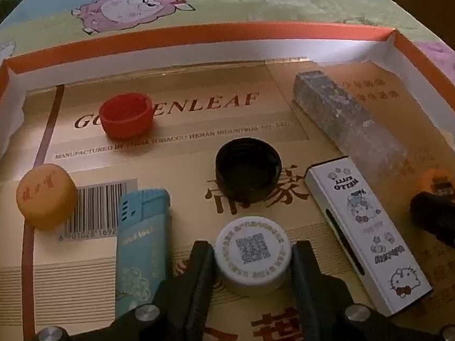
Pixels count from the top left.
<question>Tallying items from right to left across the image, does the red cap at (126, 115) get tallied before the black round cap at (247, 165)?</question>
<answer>no</answer>
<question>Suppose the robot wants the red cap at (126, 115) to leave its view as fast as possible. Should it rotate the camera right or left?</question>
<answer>right</answer>
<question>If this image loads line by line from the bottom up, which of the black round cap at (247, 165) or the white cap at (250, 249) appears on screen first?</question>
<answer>the white cap</answer>
